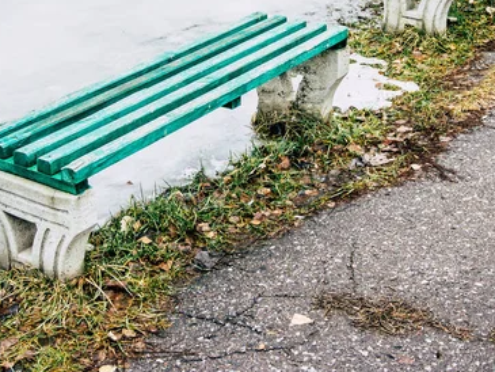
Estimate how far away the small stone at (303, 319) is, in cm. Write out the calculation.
Opposite edges: (290, 321), (313, 320)
Real span ≈ 8.5 cm
Span in the image = √((313 − 290)² + (321 − 320)²) = 23 px
Focal length ≈ 860 px
Depth = focal length × real span ÷ span in the image = 860 × 8.5 ÷ 23 = 317.8 cm
